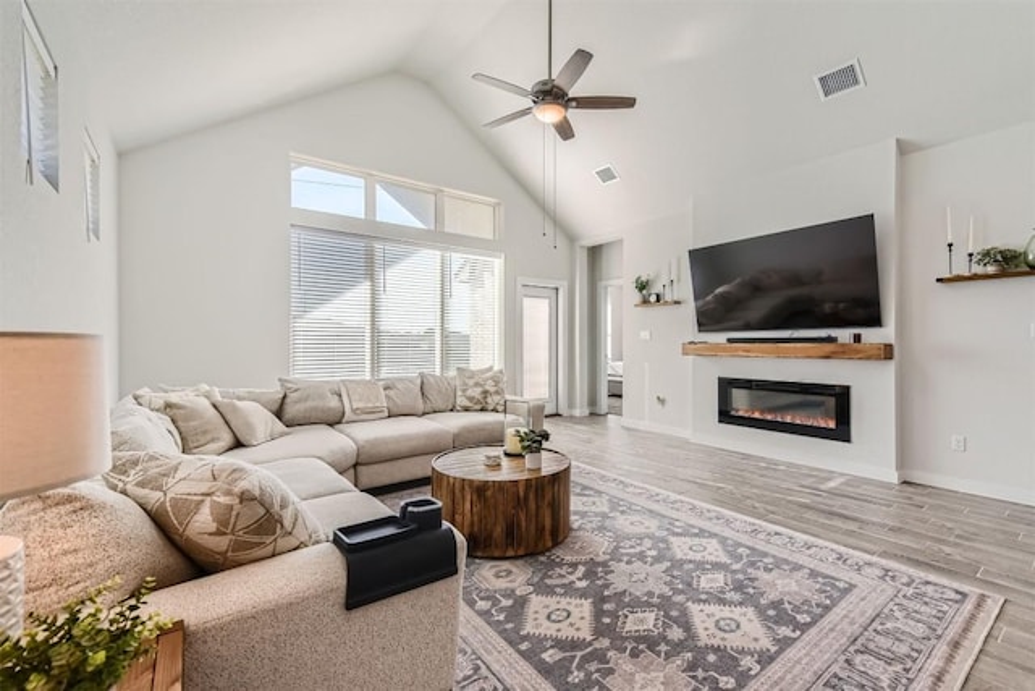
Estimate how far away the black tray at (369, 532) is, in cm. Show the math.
Edge pixels: (333, 543), (411, 524)
Actual size ~ 23.6 cm
Size in the image = sqrt((411 - 333)**2 + (543 - 524)**2) = 80 px
Focal length ~ 470 px
Distance from the camera = focal length * actual size / size in the image = 470 * 23.6 / 80 = 138.7 cm
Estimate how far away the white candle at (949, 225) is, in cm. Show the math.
Edge pixels: (949, 207), (949, 243)
Actual size ~ 29.0 cm
Size in the image = 243 - 207 = 36 px
Distance from the camera = focal length * actual size / size in the image = 470 * 29.0 / 36 = 378.6 cm
